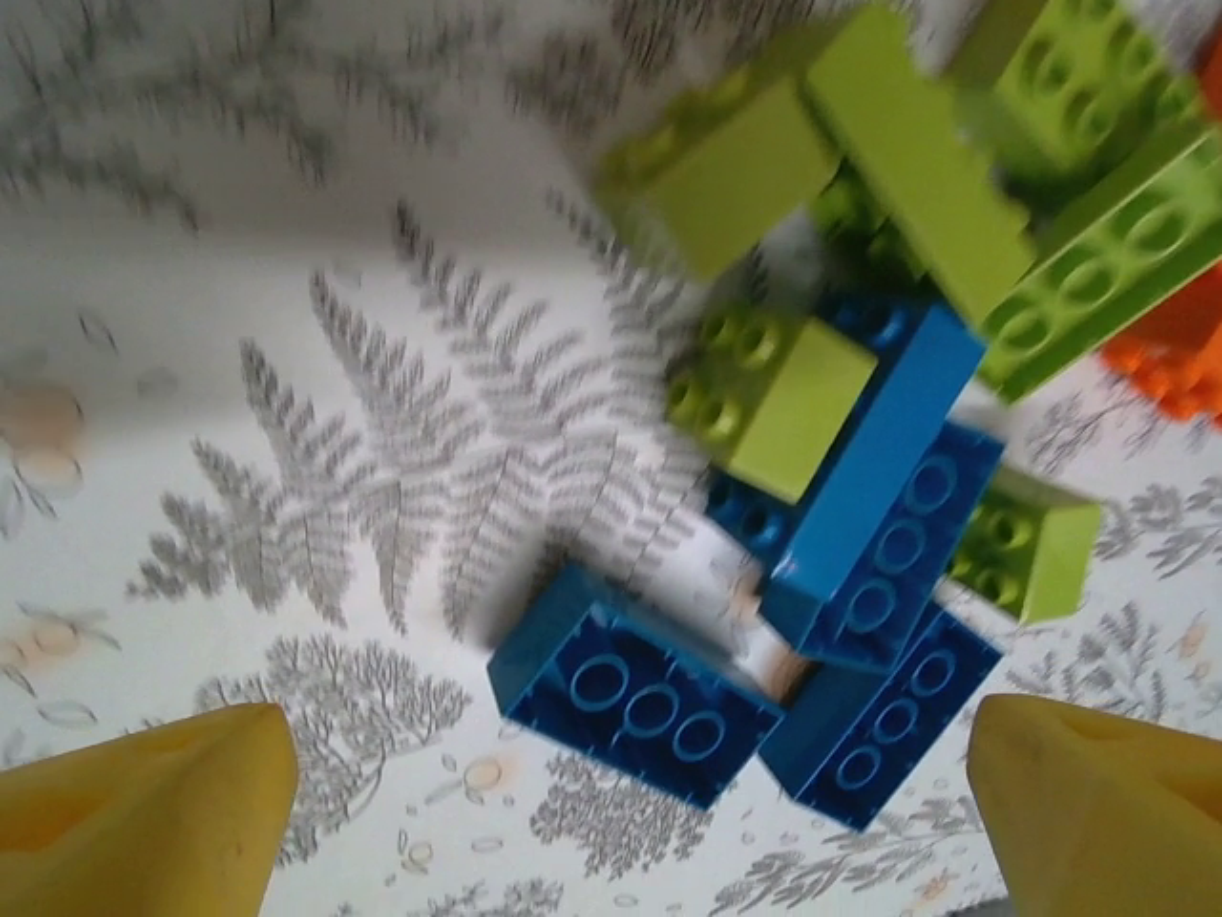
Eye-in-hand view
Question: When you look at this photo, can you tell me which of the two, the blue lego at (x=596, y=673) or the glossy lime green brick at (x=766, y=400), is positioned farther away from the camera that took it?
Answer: The blue lego

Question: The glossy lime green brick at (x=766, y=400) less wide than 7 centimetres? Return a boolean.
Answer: True

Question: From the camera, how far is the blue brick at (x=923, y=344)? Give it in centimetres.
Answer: Approx. 14.8 centimetres

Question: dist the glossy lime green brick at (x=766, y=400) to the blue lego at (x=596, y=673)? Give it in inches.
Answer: Approx. 2.8 inches

